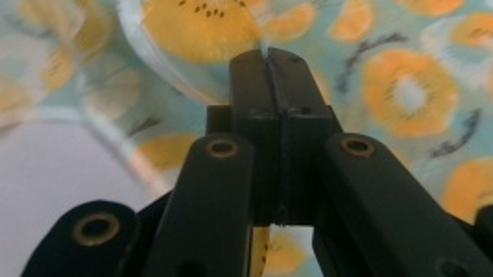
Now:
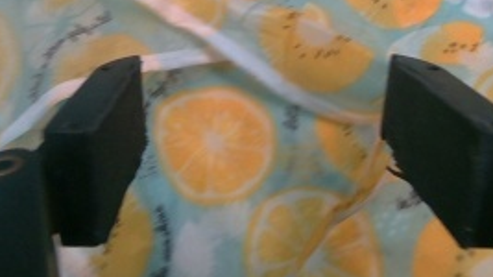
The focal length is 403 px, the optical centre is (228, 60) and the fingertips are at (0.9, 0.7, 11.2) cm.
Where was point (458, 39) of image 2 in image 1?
[481, 26]
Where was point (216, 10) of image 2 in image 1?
out of view
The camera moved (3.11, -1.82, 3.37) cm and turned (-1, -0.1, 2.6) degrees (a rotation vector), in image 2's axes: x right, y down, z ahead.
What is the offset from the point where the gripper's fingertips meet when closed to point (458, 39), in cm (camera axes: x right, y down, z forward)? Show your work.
Match in image 1: (481, 26)
Lens distortion: small
Corrected for the turn = (481, 26) rotated by (1, 0.1, -2.6) degrees = (480, 7)
Parallax in y = 7 - 39 = -32 px
Pixels from centre = 7 - 60 = -53 px
Depth = (focal length * move down - pixels from centre * move ahead) / parallax = (403 * (-1.82) - (-53) * 3.37) / (-32) = (-733.46 - (-178.61)) / (-32) = -554.85 / (-32) = 17.3 cm
Right of the camera = (x - centre x) * depth / focal length = (458 - 228) * 17.3 / 403 = 9.9 cm
Down from the camera = (y - centre y) * depth / focal length = (39 - 60) * 17.3 / 403 = -0.9 cm
Offset = (right, down, depth) - fingertips = (9.9, -0.9, 17.3) - (0.9, 0.7, 11.2) = (9.0, -1.6, 6.1) cm
Between the fingers? no
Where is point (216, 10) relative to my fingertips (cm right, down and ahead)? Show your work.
Match in image 1: out of view, so can't triangulate
Estimated depth: about 19.3 cm
Right of the camera = (x - centre x) * depth / focal length = (216 - 228) * 19.3 / 403 = -0.6 cm
Down from the camera = (y - centre y) * depth / focal length = (10 - 60) * 19.3 / 403 = -2.4 cm
Offset = (right, down, depth) - fingertips = (-0.6, -2.4, 19.3) - (0.9, 0.7, 11.2) = (-1.5, -3.1, 8.1) cm
Between the fingers? no
